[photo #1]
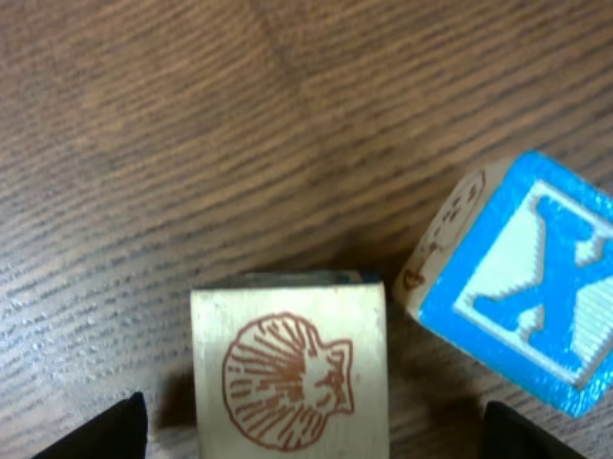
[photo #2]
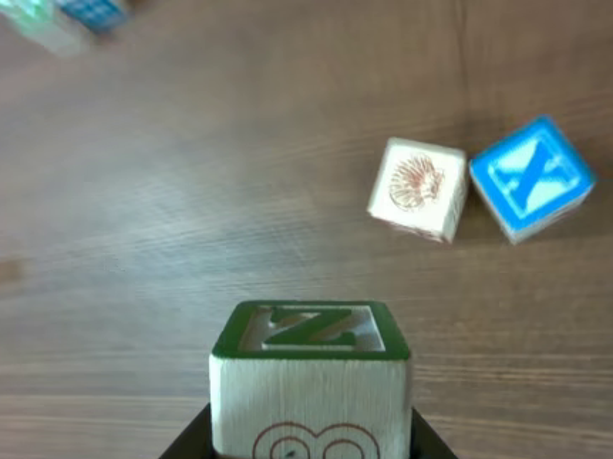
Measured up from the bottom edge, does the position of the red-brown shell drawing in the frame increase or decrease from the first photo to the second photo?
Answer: Increase.
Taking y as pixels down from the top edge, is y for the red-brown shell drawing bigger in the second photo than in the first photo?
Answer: No.
